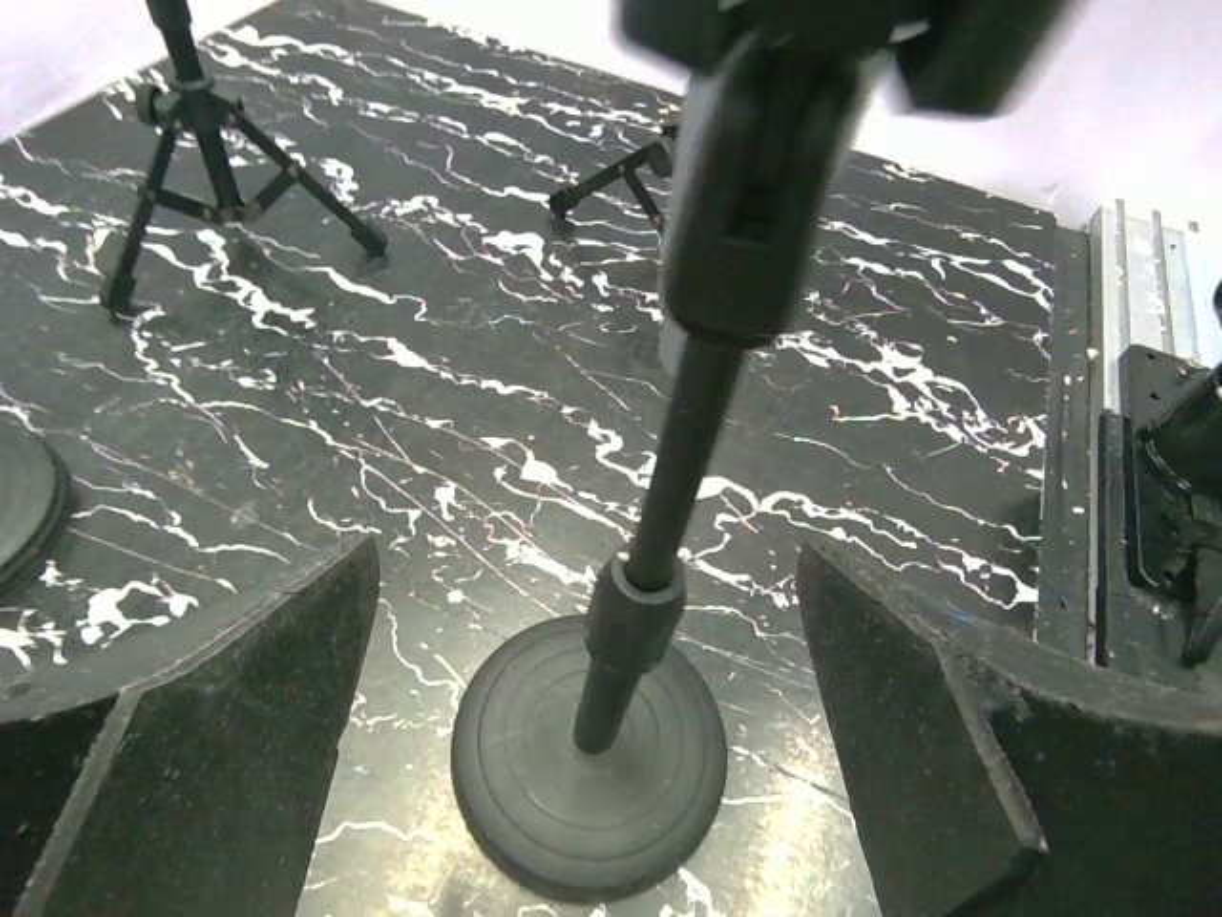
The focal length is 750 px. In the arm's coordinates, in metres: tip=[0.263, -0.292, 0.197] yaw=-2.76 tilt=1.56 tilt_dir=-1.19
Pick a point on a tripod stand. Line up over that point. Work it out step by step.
Tripod stand: pixel (188, 109)
Going straight down, the gripper lands at: (543, 806)
Error right in the picture ≈ -0.210 m
Error up in the picture ≈ 0.315 m
Picture right, in the arm's axes = (cos(yaw), sin(yaw)) = (cos(-2.76), sin(-2.76)) = (-0.928, -0.372)
Picture up, in the arm's axes = (-sin(yaw), cos(yaw)) = (0.372, -0.928)
Move = error right × picture right + error up × picture up = -0.210 × (-0.928, -0.372) + 0.315 × (0.372, -0.928) = (0.312, -0.214) m
Goal = tip + move = (0.263, -0.292) + (0.312, -0.214) = (0.575, -0.506) m
Distance to move = √(0.312² + (-0.214)²) = 0.378 m
Lined up already (within 0.02 m)? 0.378 ≥ 0.02, so no
